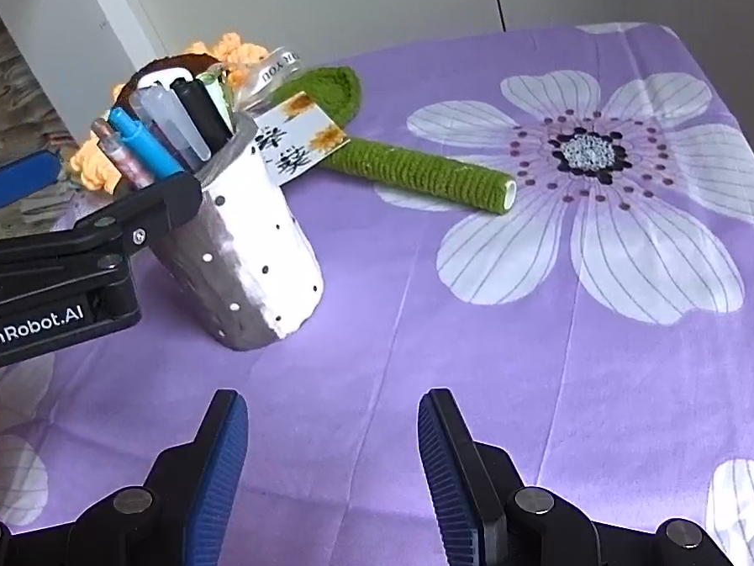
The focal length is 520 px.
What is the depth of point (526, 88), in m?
0.354
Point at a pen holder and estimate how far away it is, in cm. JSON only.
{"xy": [247, 267], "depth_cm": 23.0}
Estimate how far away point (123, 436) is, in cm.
24.5
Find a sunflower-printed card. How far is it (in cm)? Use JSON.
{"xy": [298, 134], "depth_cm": 34.4}
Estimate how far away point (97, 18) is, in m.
0.674
